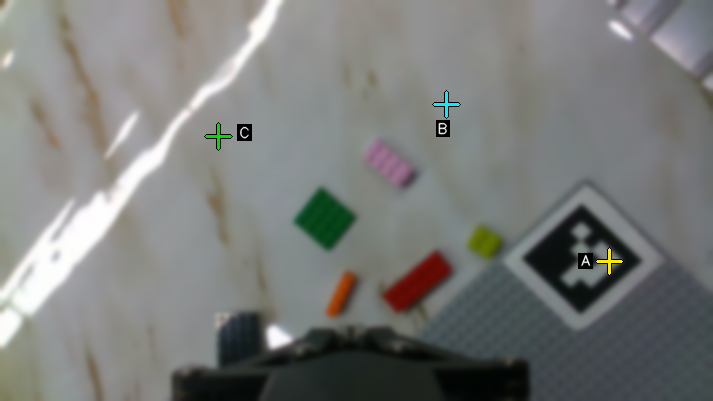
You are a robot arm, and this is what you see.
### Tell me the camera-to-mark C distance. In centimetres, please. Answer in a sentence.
The estimated depth of mark C from the camera is 35.8cm.

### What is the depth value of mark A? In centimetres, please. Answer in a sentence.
The estimated depth of mark A from the camera is 31.2cm.

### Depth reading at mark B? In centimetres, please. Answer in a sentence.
From where the picture was taken, mark B is about 32.4cm away.

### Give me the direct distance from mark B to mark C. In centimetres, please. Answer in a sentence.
Mark B and mark C are 16.0cm apart.

